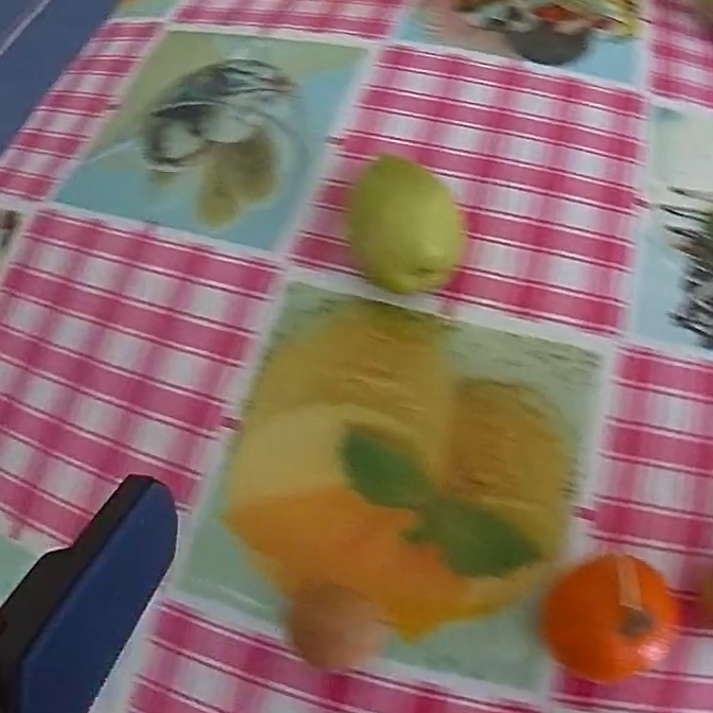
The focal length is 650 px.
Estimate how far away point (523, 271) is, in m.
0.237
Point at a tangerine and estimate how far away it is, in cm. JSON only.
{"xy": [609, 612], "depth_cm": 15.0}
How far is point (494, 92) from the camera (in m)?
0.280
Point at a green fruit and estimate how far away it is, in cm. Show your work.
Position in the image: (403, 215)
Opposite edges: (406, 159), (406, 293)
Span in the image = 293 - 159 = 134 px
Physical span ≈ 4.5 cm
Depth = focal length * physical span / span in the image = 650 * 4.5 / 134 = 21.8 cm
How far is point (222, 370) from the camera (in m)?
0.216
